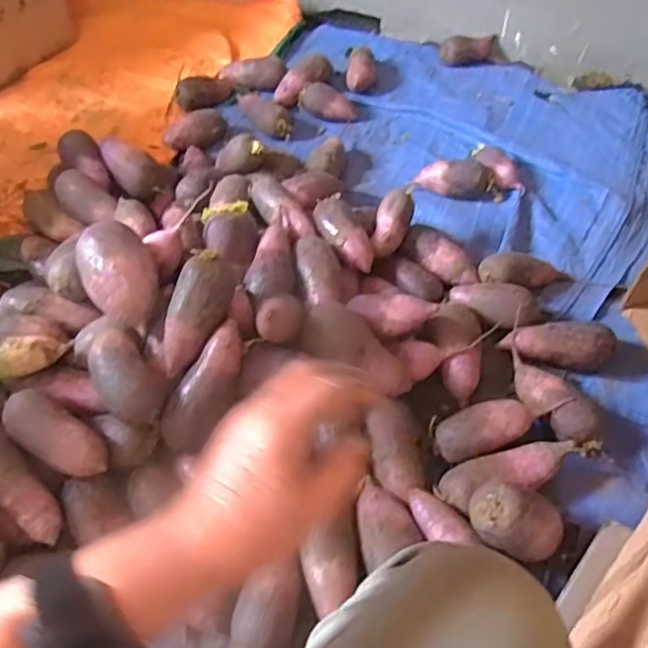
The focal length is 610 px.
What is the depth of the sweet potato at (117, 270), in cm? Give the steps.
Edge pixels: (95, 223), (144, 336)
Physical size ≈ 16.9 cm
Size in the image = √((144 - 95)² + (336 - 223)²) = 123 px
Depth = focal length × physical size / size in the image = 610 × 16.9 / 123 = 83.8 cm
